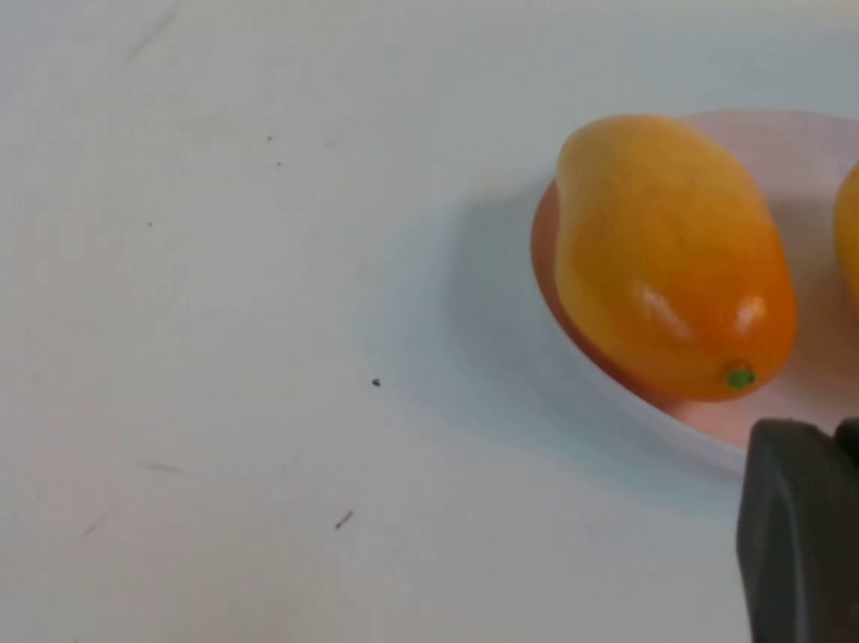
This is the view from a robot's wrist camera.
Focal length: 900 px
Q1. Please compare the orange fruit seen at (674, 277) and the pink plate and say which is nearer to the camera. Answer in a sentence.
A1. The nearer one is the orange fruit.

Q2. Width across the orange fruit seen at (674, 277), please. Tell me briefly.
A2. Somewhere near 63 mm.

